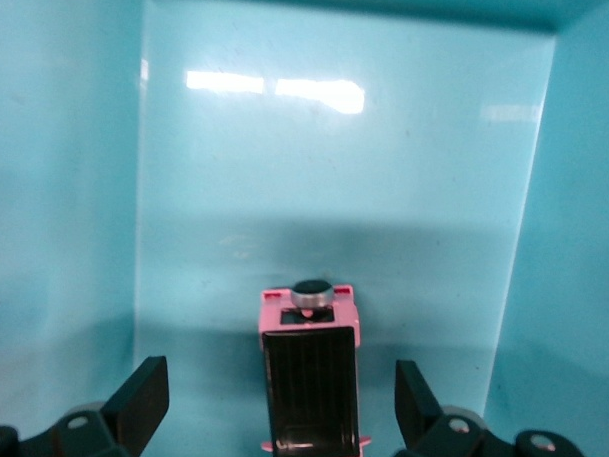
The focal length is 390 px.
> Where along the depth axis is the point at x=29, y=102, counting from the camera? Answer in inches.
5.5 inches from the camera.
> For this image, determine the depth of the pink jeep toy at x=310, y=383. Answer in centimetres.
About 18.1 centimetres from the camera.
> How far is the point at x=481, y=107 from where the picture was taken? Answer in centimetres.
The point at x=481, y=107 sits about 20.9 centimetres away.
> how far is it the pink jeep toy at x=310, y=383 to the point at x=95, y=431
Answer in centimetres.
Best guess: 9.9 centimetres.
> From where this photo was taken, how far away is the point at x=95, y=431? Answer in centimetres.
I'd estimate 10.4 centimetres.
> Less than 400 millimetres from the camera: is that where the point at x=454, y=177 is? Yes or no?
Yes.
